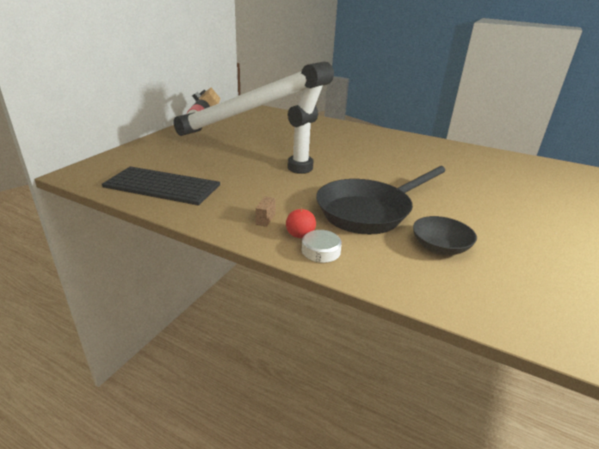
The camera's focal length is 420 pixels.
Is it more than 150 centimeters from the camera to the bowl seen at x=444, y=235? Reply YES or NO. -> NO
What is the distance between the camera and the keyboard seen at x=163, y=185, in centimeters? Tell me briefly. -> It's roughly 113.8 centimeters from the lens.
How far is the can seen at x=321, y=246 from where the picture was taken, in centimeters? Tell me briefly. -> 88.5 centimeters, roughly.
